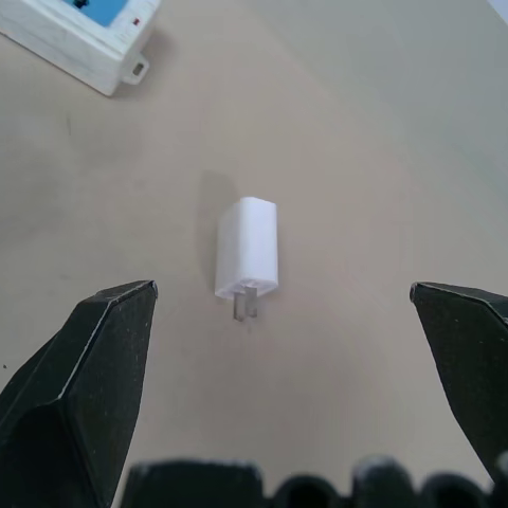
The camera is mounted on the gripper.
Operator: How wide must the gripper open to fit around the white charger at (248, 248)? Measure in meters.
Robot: About 0.034 meters, judging by the image.
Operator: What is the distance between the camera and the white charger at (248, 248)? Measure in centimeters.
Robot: The white charger at (248, 248) sits about 21.3 centimeters away.
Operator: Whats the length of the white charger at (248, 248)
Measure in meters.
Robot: Roughly 0.063 meters at its longest.
